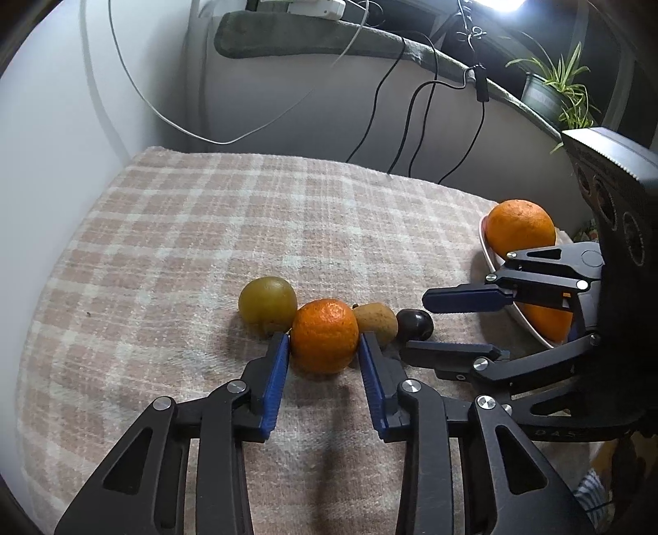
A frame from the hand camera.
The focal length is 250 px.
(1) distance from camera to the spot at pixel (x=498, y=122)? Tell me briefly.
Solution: The camera is 34.0 cm from the spot at pixel (x=498, y=122).
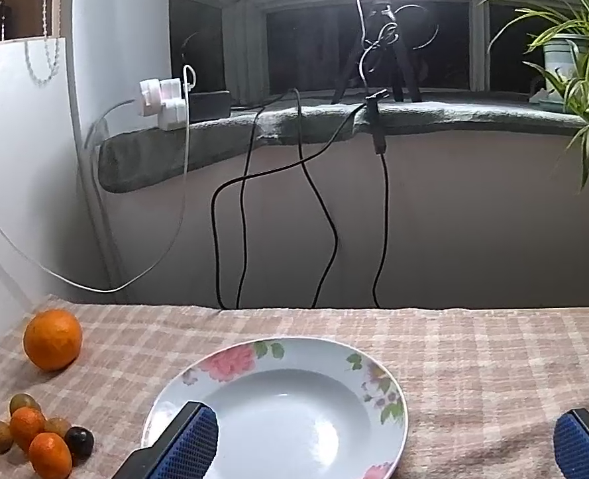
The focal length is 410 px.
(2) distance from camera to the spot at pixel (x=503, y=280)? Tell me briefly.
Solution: The camera is 48.7 cm from the spot at pixel (x=503, y=280).
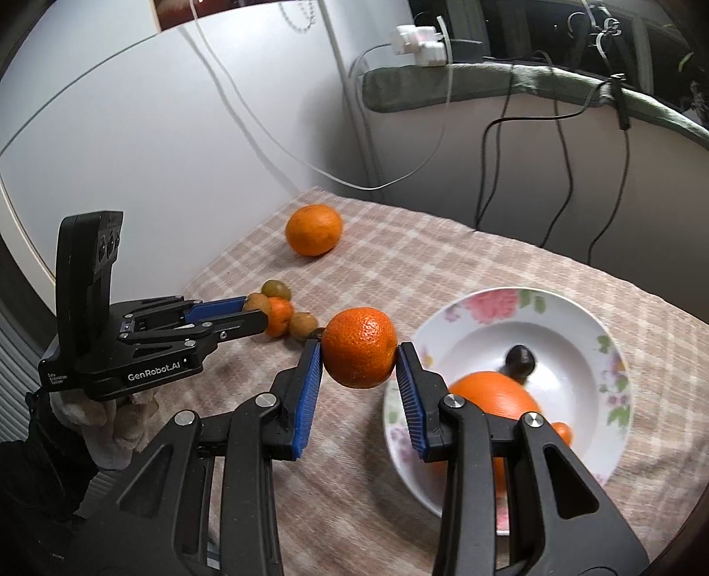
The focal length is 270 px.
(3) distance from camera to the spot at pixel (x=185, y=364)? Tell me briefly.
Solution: The camera is 12.7 cm from the spot at pixel (x=185, y=364).
